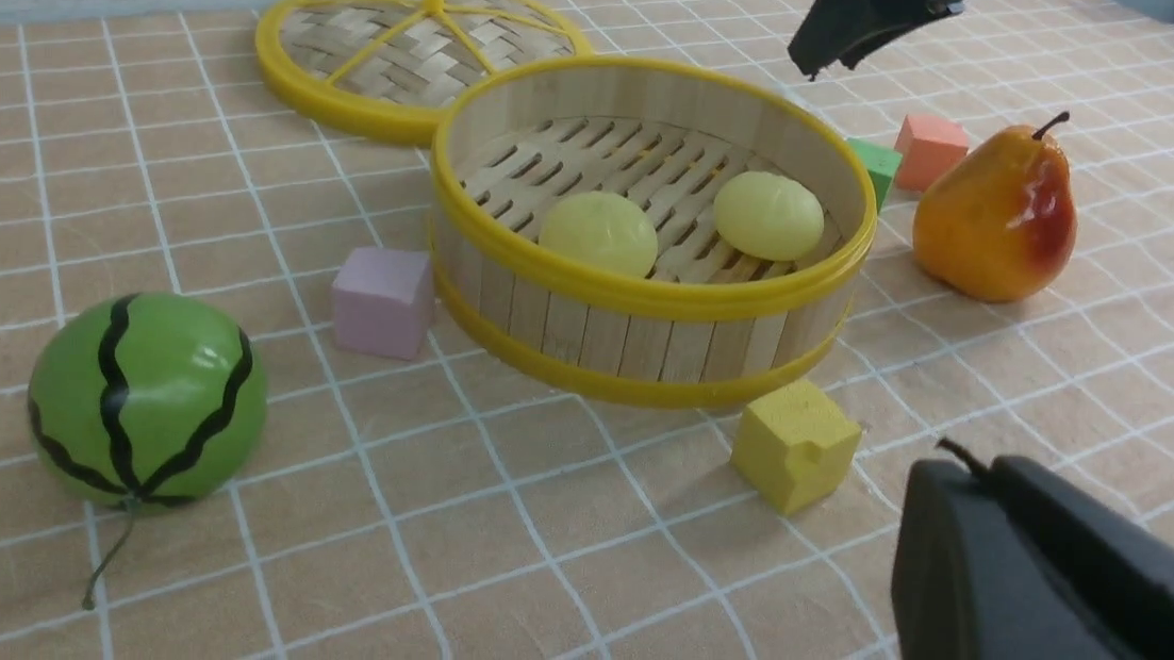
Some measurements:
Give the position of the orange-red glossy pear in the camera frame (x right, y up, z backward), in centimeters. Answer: (20.0, 3.4, -49.1)
